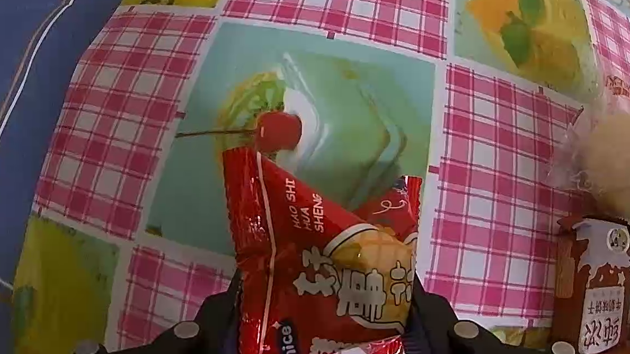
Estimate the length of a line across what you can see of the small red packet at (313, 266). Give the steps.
True span ≈ 4.6 cm
Endpoints: (241, 272), (414, 259)
Span in pixels = √((414 − 241)² + (272 − 259)²) = 173 px
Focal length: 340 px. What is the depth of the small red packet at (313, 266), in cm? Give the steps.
Distance = focal length × true span ÷ span in pixels = 340 × 4.6 ÷ 173 = 9.0 cm
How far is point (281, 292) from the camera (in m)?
0.09
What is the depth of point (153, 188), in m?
0.13
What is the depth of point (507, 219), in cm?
14.1
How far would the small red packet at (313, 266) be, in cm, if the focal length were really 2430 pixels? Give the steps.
Distance = focal length × true span ÷ span in pixels = 2430 × 4.6 ÷ 173 = 64.6 cm
